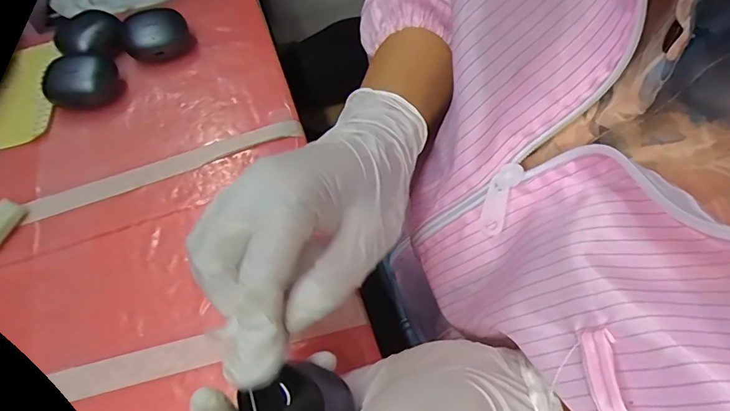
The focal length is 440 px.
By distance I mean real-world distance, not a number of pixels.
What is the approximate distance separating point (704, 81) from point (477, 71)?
8.1 cm

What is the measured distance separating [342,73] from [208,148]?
345mm

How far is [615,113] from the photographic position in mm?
174

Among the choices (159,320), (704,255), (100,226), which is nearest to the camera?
(704,255)

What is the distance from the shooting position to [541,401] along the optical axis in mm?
159

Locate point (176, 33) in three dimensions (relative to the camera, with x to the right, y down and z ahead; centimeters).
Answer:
(-16.6, -15.2, 39.0)

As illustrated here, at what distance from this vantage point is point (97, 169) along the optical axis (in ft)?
1.102

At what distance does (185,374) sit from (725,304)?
257mm

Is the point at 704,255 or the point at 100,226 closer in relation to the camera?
the point at 704,255

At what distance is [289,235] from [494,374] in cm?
9.4

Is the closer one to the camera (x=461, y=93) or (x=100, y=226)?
(x=461, y=93)

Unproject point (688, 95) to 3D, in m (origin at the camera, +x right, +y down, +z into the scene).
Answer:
(0.116, -0.039, 0.158)

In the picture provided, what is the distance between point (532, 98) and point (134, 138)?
0.300m

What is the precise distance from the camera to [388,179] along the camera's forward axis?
0.209 meters

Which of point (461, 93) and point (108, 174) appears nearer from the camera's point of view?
point (461, 93)

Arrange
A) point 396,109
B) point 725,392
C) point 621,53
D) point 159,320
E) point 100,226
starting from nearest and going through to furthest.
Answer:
1. point 725,392
2. point 621,53
3. point 396,109
4. point 159,320
5. point 100,226

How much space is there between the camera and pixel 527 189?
19.5 centimetres

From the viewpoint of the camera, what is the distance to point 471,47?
19.3 centimetres

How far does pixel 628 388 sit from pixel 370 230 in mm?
108

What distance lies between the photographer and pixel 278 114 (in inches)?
14.29

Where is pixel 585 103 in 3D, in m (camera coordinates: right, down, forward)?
(0.094, -0.044, 0.188)

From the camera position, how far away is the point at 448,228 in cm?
21.7

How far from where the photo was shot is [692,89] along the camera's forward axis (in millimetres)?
156
